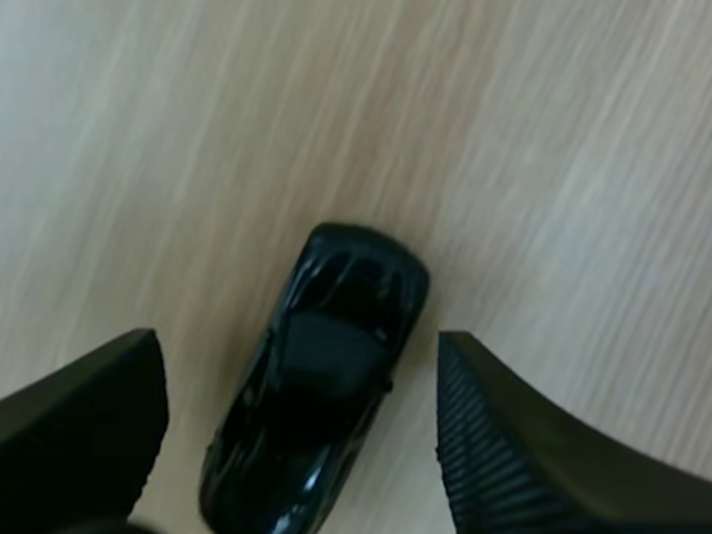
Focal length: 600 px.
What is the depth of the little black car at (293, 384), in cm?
12.1
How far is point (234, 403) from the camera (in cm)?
12.4
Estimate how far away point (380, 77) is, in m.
0.13
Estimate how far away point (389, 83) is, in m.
0.13
